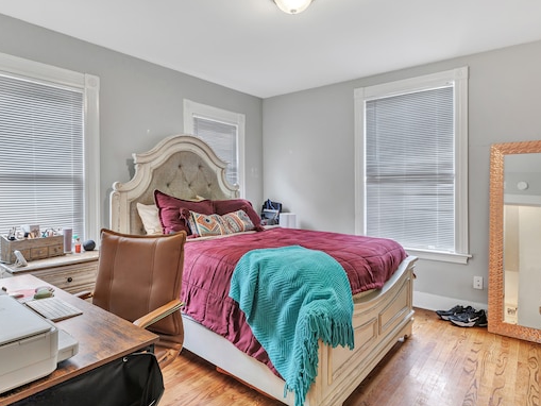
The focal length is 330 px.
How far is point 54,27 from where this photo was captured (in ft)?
8.65

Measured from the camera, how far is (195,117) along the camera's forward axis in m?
3.86

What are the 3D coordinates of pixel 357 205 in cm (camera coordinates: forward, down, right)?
(394, 3, 103)

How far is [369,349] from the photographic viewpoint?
212 centimetres

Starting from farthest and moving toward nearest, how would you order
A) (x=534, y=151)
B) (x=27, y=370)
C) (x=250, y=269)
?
(x=534, y=151)
(x=250, y=269)
(x=27, y=370)

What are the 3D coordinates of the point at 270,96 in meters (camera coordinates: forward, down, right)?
(4.66, -1.49, 0.00)

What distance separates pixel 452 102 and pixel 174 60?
9.17 feet

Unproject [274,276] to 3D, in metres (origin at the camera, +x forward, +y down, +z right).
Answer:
(1.76, 0.39, 0.02)

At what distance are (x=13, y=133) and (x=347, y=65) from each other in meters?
3.04

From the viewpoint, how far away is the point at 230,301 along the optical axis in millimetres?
1964

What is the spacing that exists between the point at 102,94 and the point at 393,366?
3.28 meters

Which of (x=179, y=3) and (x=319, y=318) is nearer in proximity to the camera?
(x=319, y=318)

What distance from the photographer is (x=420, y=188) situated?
3561mm

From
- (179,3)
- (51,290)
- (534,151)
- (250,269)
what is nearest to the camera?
(51,290)

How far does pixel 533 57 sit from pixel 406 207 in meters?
1.70

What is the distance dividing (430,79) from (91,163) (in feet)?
11.0

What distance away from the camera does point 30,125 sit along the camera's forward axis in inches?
102

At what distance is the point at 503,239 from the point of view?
3.02 m

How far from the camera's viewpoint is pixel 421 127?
11.6 ft

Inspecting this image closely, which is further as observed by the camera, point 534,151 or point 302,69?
point 302,69

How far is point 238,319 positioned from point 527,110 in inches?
121

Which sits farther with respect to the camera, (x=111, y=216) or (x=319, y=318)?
(x=111, y=216)

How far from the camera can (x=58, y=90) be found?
2.74 metres
